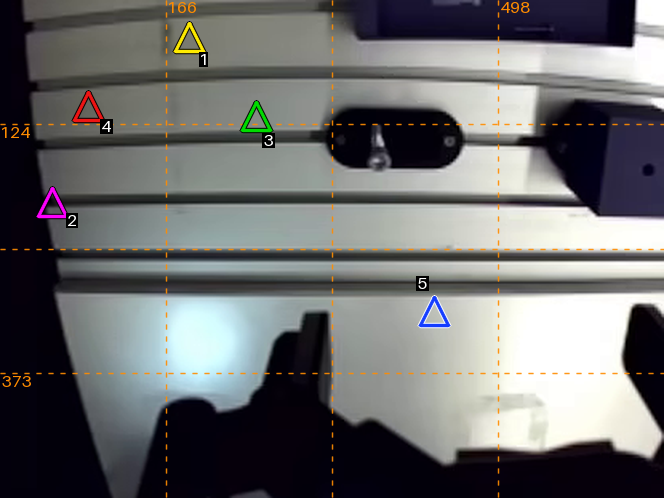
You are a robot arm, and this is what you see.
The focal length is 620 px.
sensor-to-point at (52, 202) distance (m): 0.497
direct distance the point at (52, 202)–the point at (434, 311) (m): 0.346
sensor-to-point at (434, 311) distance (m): 0.516
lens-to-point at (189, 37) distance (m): 0.438
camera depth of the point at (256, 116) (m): 0.463
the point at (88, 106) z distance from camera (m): 0.460
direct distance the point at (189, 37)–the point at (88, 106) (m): 0.101
